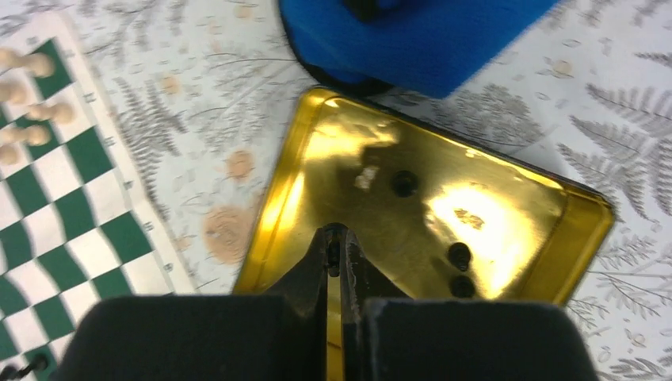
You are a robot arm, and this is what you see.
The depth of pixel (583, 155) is 21.0 cm.
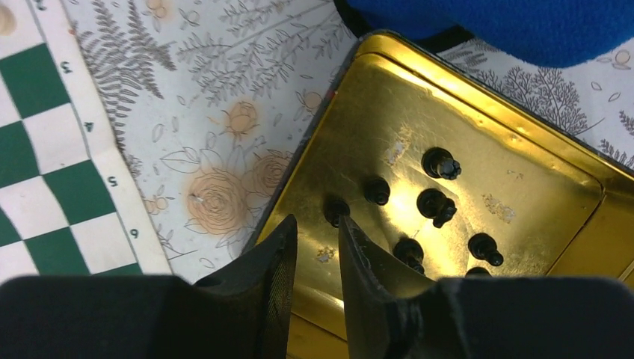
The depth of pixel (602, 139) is 18.8 cm.
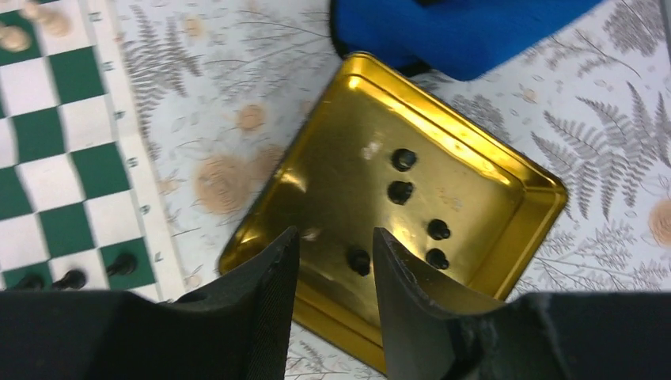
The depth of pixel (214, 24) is 25.9 cm.
